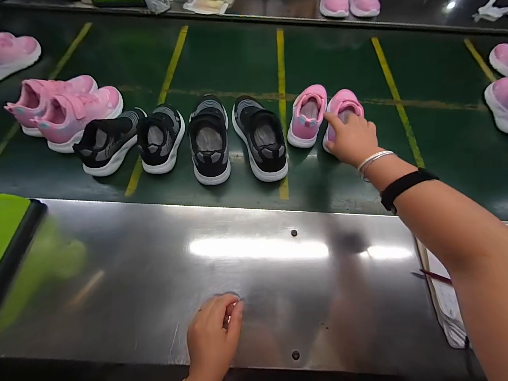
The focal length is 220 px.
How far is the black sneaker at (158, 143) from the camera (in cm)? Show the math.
Edges: (161, 104), (161, 174)
True size across the line of sight ≈ 16.5 cm
Size in the image = 174 - 104 = 70 px
Depth = focal length * true size / size in the image = 220 * 16.5 / 70 = 51.9 cm
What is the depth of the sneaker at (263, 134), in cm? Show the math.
Edges: (244, 95), (280, 180)
True size across the line of sight ≈ 21.6 cm
Size in the image = sqrt((280 - 244)^2 + (180 - 95)^2) = 92 px
Depth = focal length * true size / size in the image = 220 * 21.6 / 92 = 51.7 cm
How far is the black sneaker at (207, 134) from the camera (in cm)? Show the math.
Edges: (207, 94), (211, 185)
True size across the line of sight ≈ 21.3 cm
Size in the image = sqrt((211 - 207)^2 + (185 - 94)^2) = 91 px
Depth = focal length * true size / size in the image = 220 * 21.3 / 91 = 51.5 cm
